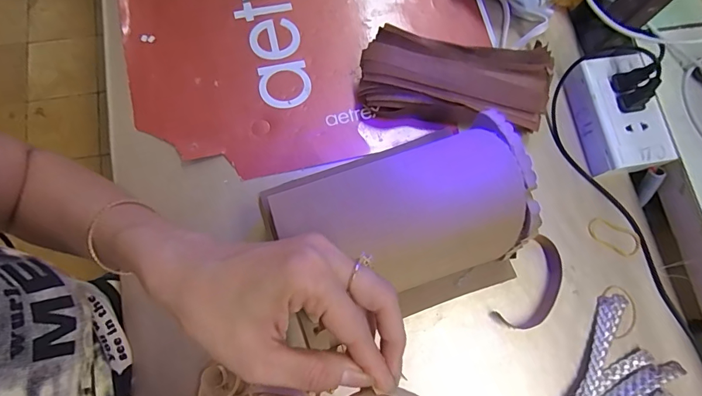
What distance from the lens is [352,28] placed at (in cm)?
46.7

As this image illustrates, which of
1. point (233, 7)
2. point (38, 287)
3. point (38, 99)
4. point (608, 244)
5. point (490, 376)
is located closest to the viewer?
point (38, 287)

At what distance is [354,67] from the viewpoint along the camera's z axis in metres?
0.451

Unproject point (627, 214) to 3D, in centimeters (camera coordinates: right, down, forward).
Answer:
(29.2, 1.7, 42.8)

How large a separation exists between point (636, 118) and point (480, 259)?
225mm

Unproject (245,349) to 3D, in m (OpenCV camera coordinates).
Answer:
(-0.051, 0.073, 0.195)

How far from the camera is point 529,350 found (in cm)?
38.5

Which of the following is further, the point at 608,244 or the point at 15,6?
the point at 15,6

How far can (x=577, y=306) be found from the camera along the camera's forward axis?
401 millimetres

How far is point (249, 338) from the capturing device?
0.195m

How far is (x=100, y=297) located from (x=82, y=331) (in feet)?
0.478

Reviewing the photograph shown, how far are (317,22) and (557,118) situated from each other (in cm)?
28.8

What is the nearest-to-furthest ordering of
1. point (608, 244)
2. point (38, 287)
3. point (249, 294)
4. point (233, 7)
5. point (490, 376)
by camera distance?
point (249, 294) → point (38, 287) → point (490, 376) → point (608, 244) → point (233, 7)

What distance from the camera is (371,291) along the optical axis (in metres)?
0.207

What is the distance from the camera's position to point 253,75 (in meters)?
0.441

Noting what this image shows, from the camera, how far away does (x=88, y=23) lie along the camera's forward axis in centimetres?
127.3

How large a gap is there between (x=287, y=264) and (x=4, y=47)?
1516 mm

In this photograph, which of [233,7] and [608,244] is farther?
[233,7]

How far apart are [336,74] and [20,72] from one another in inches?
49.95

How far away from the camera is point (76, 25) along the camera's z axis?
126.5 cm

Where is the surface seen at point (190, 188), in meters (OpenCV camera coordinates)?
(-0.160, -0.009, 0.404)

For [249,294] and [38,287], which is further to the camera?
[38,287]

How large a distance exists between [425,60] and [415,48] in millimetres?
16
